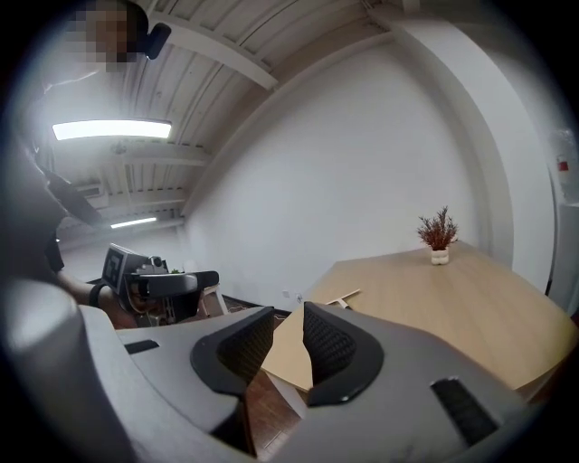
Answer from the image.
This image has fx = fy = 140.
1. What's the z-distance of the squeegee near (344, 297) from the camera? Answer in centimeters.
about 55.9 cm
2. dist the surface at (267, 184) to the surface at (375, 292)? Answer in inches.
about 52.9 in
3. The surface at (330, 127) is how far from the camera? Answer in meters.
about 0.950 m
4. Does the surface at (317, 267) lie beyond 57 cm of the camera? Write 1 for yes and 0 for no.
1
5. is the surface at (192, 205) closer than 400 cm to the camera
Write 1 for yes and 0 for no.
1
